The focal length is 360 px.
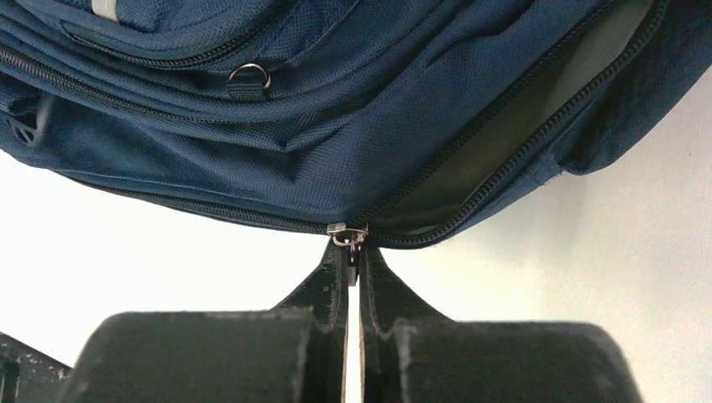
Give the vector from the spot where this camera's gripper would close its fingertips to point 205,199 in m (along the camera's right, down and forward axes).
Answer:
(-0.067, -0.019, 0.010)

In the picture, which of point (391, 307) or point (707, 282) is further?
point (707, 282)

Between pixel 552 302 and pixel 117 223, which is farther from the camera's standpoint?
pixel 117 223

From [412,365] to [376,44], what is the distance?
0.110 meters

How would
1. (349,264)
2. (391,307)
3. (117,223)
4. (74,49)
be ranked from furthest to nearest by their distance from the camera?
1. (117,223)
2. (74,49)
3. (349,264)
4. (391,307)

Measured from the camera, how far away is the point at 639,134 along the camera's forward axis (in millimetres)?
138

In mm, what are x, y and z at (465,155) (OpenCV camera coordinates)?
(47, -21, 156)

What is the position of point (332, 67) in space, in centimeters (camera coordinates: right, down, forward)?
(-0.9, -4.6, 12.1)

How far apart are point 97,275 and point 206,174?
178 millimetres

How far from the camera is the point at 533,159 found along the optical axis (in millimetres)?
142

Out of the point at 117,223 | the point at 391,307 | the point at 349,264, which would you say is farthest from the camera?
the point at 117,223

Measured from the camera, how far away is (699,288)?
141 mm

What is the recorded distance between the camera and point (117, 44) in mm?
126

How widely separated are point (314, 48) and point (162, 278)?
0.631 ft

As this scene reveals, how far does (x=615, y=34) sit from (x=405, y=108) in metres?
0.091

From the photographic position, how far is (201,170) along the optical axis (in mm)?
151

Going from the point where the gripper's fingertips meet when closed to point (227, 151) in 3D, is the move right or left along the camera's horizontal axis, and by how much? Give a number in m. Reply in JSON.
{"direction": "left", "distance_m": 0.050}

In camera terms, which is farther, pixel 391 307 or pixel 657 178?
pixel 657 178

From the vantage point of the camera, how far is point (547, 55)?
13.3cm

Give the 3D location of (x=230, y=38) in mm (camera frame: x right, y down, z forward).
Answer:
(-43, -56, 120)

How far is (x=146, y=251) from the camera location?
24.2 centimetres

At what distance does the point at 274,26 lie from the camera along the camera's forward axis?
118 mm

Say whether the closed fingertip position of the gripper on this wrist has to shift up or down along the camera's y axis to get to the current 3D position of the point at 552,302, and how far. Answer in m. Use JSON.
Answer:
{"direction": "down", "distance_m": 0.027}

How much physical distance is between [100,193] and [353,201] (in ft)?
0.743

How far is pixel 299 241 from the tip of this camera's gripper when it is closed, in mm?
61

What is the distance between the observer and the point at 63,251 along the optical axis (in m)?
0.274

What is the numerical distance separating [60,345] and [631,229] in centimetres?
37.9
